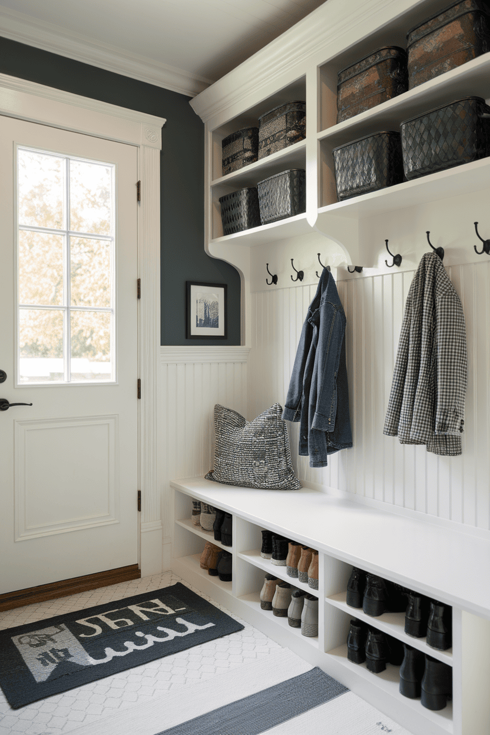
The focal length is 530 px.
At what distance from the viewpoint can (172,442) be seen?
2.84 m

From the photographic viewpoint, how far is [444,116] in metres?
1.65

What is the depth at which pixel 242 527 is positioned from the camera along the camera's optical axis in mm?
2332

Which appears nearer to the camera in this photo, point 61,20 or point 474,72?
point 474,72

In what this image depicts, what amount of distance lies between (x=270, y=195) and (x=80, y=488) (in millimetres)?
1657

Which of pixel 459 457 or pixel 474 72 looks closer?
pixel 474 72

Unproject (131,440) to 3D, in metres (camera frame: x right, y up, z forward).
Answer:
(-0.58, -0.37, 2.72)

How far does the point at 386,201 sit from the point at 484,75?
0.50m

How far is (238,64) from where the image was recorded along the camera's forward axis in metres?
2.73

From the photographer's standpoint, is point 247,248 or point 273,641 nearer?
point 273,641

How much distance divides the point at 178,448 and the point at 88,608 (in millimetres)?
871

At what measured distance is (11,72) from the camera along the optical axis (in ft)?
7.72

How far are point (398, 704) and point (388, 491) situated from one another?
0.79 m

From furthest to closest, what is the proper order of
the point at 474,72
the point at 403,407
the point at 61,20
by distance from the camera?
1. the point at 61,20
2. the point at 403,407
3. the point at 474,72

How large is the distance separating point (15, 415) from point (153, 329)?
79cm

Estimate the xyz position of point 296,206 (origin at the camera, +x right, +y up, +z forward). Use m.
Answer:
(0.23, 0.71, 2.35)

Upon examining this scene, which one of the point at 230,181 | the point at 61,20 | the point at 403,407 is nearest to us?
the point at 403,407

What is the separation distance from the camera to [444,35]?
1.66 meters

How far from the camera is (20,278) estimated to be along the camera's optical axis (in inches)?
94.3

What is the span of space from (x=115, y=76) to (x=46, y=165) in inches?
23.7

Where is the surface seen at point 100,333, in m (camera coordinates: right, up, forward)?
(-0.71, 0.17, 2.61)

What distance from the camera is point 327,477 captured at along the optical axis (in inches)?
99.8

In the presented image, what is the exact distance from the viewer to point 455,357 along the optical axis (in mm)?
1847
